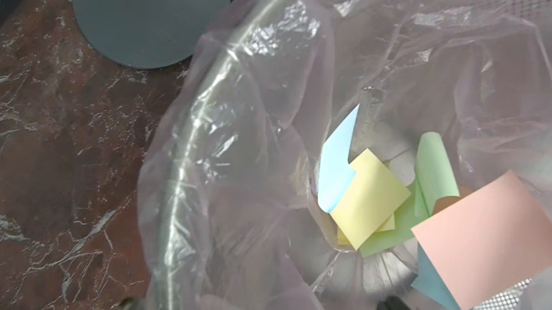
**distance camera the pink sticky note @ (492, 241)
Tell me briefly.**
The depth of the pink sticky note @ (492, 241) is 208 mm.

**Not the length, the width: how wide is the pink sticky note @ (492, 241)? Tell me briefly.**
Edge to edge, the pink sticky note @ (492, 241) spans 70 mm.

